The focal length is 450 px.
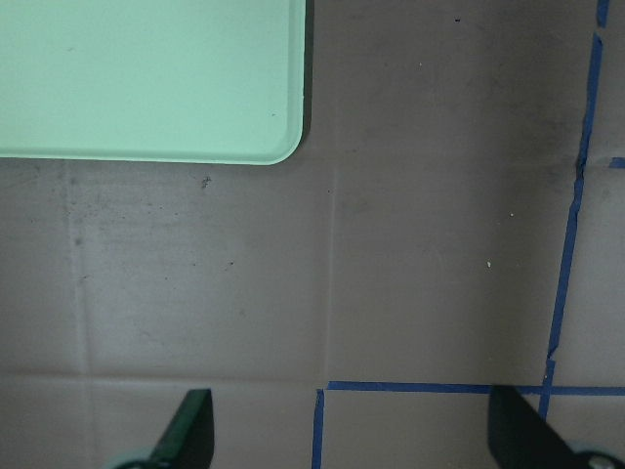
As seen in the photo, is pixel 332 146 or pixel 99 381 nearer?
pixel 332 146

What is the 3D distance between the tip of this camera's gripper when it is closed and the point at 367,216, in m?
0.28

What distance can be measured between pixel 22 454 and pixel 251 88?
45.1 centimetres

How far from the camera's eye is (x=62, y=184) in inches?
16.57

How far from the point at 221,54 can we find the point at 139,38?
0.07 metres

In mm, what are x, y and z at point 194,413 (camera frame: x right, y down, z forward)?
(-34, 50, 128)

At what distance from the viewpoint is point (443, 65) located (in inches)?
15.84

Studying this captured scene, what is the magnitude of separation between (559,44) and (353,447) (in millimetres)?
439

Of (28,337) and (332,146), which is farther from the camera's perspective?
(28,337)

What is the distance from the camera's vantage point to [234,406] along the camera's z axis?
18.55 inches

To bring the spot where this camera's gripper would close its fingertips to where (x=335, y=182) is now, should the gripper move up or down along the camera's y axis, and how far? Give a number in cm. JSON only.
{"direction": "up", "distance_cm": 10.8}

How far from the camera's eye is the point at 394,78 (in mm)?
404

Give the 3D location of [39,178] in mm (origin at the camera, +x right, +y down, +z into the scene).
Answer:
(-254, -54, 419)

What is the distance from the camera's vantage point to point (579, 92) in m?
0.41

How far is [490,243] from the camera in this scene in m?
0.44

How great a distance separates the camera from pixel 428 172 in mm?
422

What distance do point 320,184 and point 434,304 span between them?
16.4 cm

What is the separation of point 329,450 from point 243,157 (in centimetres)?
31.9

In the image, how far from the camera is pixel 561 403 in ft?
1.55

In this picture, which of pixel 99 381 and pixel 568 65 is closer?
pixel 568 65

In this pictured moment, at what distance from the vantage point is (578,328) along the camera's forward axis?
45.5 cm

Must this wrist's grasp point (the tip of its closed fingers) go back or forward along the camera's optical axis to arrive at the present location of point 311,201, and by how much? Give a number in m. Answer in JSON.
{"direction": "forward", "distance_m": 0.267}

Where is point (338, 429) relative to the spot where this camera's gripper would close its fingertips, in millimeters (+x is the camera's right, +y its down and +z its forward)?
(14, 146, 318)

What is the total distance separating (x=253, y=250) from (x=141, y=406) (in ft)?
0.68

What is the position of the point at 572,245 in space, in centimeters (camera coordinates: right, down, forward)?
(25.0, 0.9, 43.7)
